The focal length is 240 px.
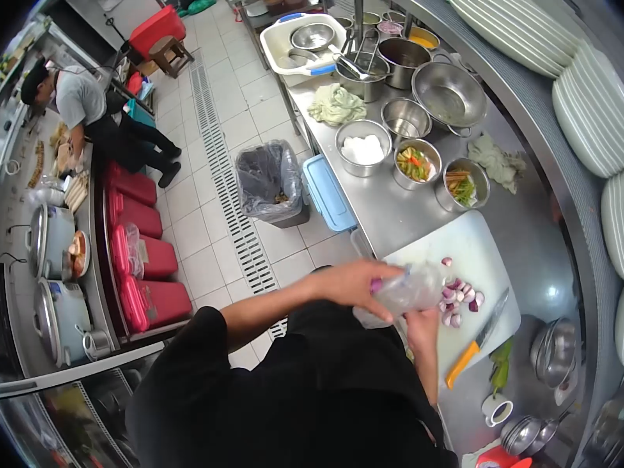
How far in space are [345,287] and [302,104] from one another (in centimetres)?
60.2

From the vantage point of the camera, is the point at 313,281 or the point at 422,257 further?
the point at 422,257

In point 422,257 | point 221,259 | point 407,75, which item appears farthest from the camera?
point 221,259

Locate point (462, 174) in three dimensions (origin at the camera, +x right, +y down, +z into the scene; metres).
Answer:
(0.416, -0.170, 0.560)

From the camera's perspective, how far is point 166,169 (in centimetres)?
168.5

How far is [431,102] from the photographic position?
60.5 centimetres

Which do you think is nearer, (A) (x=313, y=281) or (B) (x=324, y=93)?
(A) (x=313, y=281)

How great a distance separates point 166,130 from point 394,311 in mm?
2411

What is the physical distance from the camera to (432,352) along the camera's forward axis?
0.34 m

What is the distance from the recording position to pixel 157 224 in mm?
1600

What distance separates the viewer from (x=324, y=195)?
1.07 metres

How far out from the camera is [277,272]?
1.49 meters

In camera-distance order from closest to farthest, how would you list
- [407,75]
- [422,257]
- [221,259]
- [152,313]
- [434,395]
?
[434,395]
[422,257]
[407,75]
[152,313]
[221,259]

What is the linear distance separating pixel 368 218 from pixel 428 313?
1.011 feet

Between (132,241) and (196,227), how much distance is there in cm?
57.3

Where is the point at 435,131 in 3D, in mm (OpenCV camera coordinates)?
(397, -335, 657)

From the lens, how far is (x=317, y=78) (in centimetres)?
69.6

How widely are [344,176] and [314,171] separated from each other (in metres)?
0.45

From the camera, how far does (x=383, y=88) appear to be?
639mm

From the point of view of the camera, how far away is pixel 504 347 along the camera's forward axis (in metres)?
0.47

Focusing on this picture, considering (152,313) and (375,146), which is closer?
(375,146)

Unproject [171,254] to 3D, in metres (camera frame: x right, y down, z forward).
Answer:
(-1.040, 0.148, 1.568)

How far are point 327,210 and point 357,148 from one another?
0.46m
